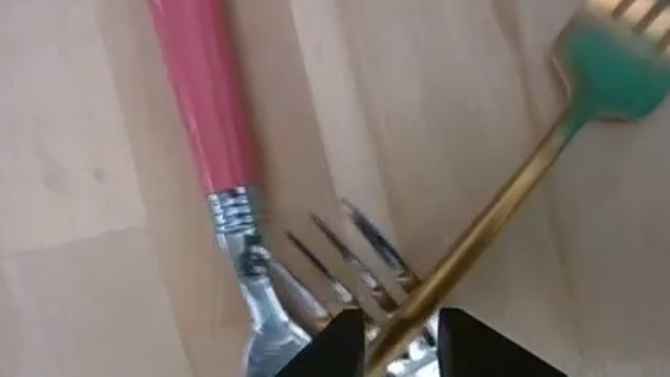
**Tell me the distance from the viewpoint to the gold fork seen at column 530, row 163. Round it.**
roughly 12 cm

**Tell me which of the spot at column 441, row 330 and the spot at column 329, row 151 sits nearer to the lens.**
the spot at column 441, row 330

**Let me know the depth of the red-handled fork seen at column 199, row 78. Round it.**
roughly 13 cm

